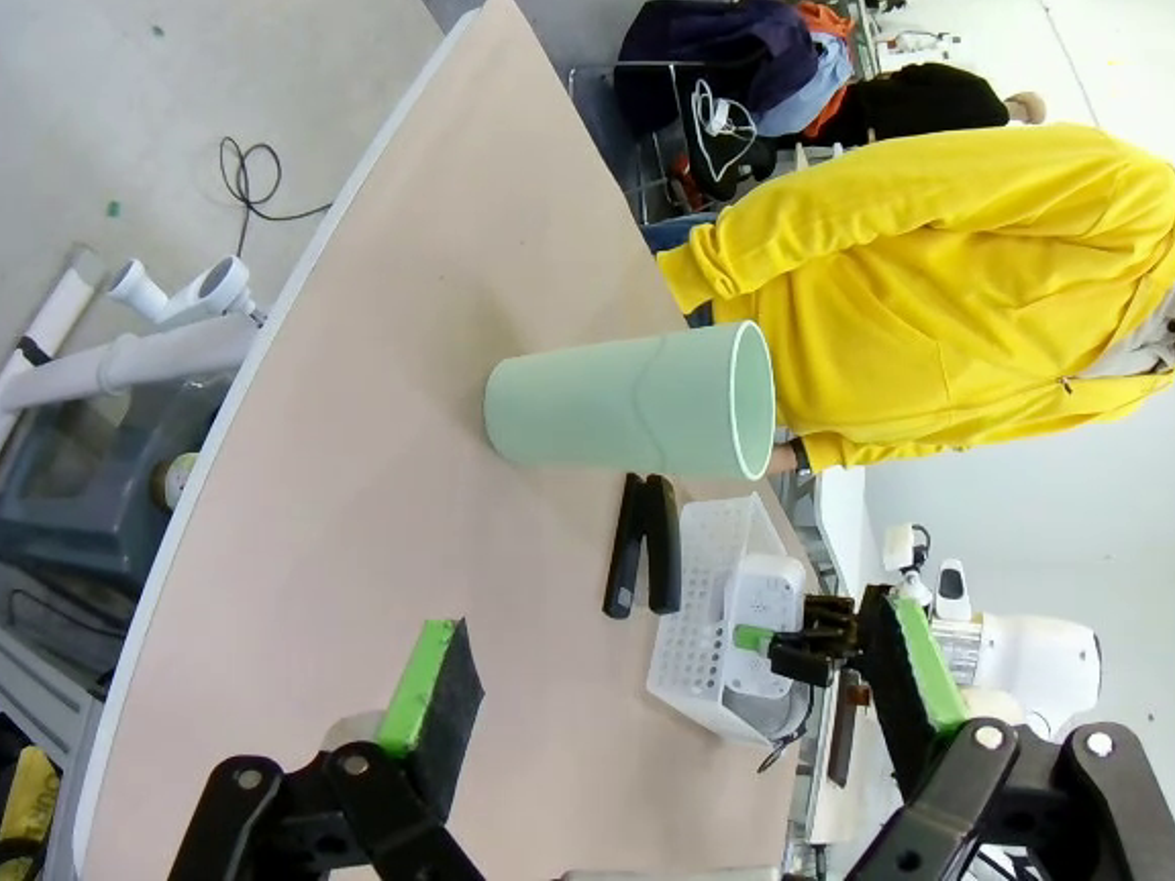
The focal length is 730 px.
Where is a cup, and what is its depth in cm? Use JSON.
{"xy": [670, 402], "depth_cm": 37.9}
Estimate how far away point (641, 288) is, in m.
0.66
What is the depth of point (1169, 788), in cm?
261.0
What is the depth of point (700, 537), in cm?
70.5
